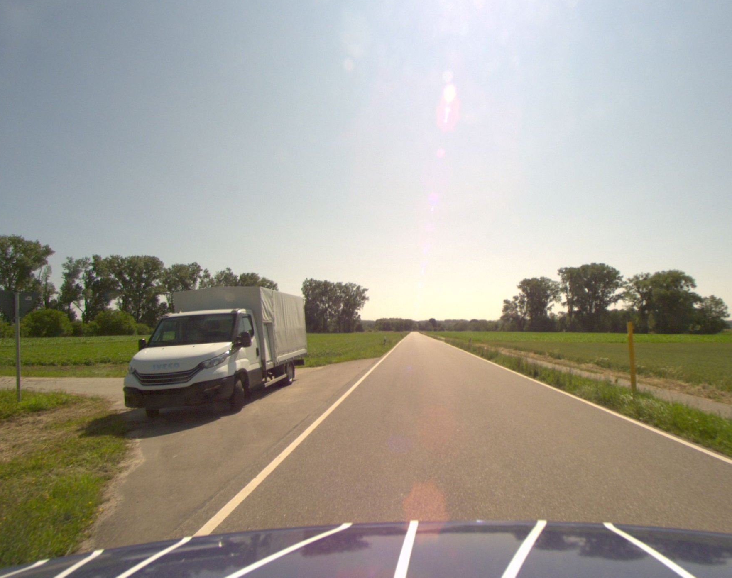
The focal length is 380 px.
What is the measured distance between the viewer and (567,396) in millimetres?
9037

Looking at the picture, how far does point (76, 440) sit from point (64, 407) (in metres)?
3.32

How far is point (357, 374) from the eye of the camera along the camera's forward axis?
14179 millimetres

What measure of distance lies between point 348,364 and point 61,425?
39.9 feet

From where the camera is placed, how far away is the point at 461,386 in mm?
10312

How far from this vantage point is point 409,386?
34.4 ft

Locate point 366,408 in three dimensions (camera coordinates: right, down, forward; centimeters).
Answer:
(4, 255, 784)

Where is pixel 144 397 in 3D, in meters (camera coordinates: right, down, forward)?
(-3.98, 2.01, 7.31)

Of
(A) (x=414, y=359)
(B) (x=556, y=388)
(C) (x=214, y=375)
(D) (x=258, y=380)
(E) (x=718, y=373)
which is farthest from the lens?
(A) (x=414, y=359)

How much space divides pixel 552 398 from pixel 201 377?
7.79 meters

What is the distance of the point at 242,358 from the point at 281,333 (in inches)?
104

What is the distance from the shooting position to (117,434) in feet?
23.5

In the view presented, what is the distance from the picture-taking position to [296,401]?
9357 mm

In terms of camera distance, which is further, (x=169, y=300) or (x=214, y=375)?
(x=169, y=300)

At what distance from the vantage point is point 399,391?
9764mm

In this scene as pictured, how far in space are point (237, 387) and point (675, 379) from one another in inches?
565

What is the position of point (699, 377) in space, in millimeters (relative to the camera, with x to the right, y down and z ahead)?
(11979, 3131, 11862)

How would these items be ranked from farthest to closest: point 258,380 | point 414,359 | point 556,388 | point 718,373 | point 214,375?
point 414,359 > point 718,373 > point 556,388 > point 258,380 > point 214,375

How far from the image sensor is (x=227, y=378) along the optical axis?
7.73m

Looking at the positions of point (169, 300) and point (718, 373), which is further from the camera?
point (718, 373)

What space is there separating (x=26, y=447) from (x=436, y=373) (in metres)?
10.5

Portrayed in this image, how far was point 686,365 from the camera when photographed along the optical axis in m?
16.2

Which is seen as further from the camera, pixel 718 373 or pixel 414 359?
pixel 414 359
